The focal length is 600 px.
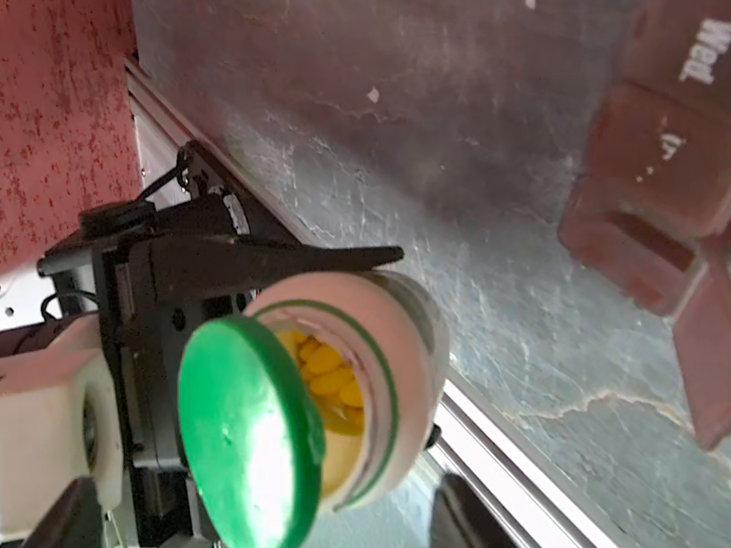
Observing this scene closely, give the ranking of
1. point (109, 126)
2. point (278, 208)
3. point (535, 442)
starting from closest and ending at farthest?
1. point (535, 442)
2. point (278, 208)
3. point (109, 126)

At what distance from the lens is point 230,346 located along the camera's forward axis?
109 millimetres

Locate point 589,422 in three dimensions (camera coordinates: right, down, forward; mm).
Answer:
(83, 51, 265)

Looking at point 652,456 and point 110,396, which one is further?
point 652,456

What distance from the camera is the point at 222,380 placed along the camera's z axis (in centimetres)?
11.2

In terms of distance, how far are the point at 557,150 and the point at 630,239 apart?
0.157 ft

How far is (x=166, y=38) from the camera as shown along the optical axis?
0.517 meters

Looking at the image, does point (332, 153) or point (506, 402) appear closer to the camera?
point (506, 402)

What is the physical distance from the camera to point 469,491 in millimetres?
98

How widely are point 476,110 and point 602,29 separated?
0.201ft

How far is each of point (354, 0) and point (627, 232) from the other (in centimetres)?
16.8

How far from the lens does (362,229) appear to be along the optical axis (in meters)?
0.349

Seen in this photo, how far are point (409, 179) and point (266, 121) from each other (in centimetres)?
14.8

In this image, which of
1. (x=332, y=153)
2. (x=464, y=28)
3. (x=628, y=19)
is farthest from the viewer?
(x=332, y=153)

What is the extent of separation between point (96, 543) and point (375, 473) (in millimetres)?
55

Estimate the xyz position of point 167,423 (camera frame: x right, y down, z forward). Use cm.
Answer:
(-6.6, 4.5, 19.9)

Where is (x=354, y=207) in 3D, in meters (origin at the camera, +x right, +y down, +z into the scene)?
(-0.008, -0.037, 0.351)

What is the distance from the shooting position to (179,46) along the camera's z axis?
0.497m

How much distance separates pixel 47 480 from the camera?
0.416ft

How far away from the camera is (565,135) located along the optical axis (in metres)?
0.223

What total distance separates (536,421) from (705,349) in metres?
0.126

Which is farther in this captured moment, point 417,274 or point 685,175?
point 417,274

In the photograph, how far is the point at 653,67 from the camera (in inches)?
6.52
